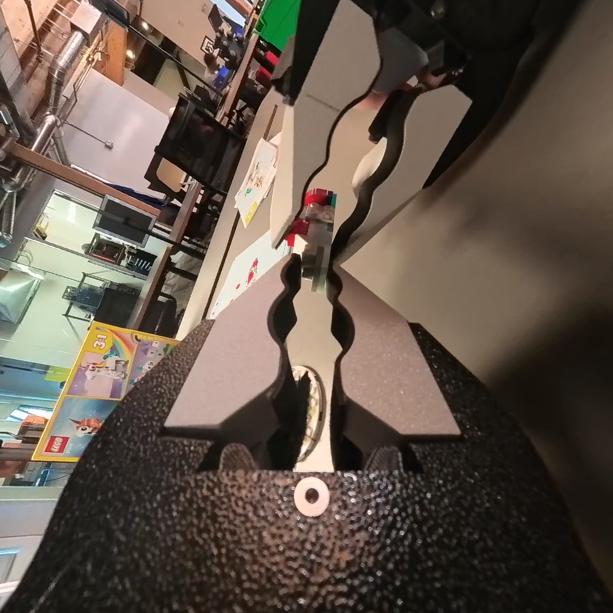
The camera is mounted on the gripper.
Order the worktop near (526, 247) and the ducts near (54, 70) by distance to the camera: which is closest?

The worktop

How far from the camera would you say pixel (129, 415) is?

Roughly 0.068 m

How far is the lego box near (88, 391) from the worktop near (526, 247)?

Roughly 0.533 m

